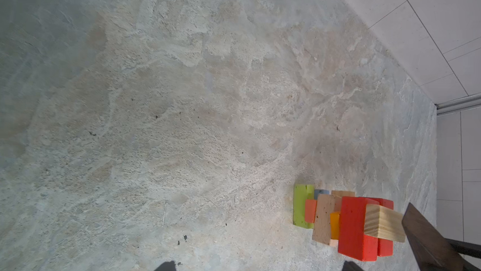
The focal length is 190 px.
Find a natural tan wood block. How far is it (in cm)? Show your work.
Position in the image: (382, 219)
Edges: (382, 238), (388, 208)
Span in the image = √((388 - 382)² + (238 - 208)²) = 31 px
Real span ≈ 2.9 cm
Distance from the camera = focal length · real span / span in the image = 190 · 2.9 / 31 = 17.8 cm
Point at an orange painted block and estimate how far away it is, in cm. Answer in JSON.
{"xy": [310, 202], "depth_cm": 26.8}
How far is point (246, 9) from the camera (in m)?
0.282
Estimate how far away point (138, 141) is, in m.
0.199
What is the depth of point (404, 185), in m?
0.504
